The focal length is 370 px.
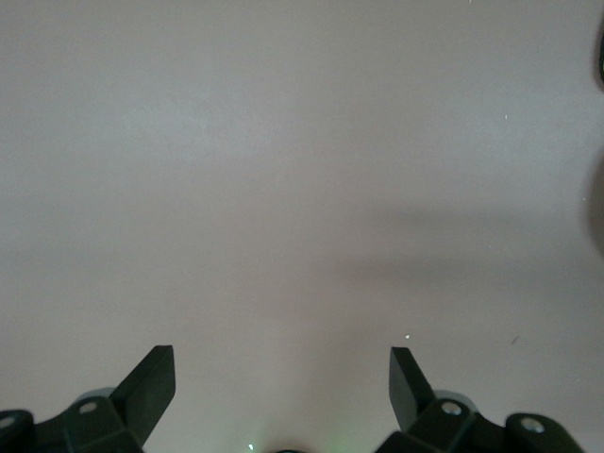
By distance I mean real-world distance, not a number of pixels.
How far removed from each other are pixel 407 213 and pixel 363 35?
0.28 meters

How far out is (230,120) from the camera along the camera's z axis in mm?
573

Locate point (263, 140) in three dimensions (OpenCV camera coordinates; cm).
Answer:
(-6.5, -14.3, 57.7)

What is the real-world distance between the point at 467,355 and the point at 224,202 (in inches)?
19.45

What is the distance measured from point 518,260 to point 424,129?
269mm

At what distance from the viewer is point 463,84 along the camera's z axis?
557mm

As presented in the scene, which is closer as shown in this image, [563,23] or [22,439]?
[22,439]

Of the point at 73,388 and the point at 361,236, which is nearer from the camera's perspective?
the point at 361,236

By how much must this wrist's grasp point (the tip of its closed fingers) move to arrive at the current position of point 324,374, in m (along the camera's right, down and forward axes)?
(0.044, 0.192, 0.483)

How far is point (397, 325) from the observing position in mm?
628

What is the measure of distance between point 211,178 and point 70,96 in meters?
0.26

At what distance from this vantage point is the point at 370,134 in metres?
0.57

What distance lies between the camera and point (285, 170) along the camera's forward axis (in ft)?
1.92

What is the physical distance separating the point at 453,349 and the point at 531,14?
0.54m

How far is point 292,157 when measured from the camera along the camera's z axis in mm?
581

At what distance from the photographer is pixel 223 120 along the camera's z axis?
1.882 ft

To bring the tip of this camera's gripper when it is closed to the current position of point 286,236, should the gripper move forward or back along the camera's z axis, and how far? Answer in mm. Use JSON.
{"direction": "forward", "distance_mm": 440}

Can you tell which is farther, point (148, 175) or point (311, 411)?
point (311, 411)

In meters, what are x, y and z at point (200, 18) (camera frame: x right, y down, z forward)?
(-0.158, -0.321, 0.548)

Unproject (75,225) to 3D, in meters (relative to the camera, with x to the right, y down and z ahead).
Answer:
(-0.384, -0.009, 0.608)

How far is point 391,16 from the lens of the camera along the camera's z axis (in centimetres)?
54.3

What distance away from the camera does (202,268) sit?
2.024 ft

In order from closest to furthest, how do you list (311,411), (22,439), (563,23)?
(22,439)
(563,23)
(311,411)

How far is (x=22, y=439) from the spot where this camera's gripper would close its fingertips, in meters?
0.09

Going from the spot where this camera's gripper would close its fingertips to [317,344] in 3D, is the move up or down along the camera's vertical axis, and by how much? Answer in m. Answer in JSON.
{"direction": "down", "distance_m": 0.137}

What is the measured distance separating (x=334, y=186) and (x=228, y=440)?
1.656 ft

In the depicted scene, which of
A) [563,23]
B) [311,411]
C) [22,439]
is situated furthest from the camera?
[311,411]
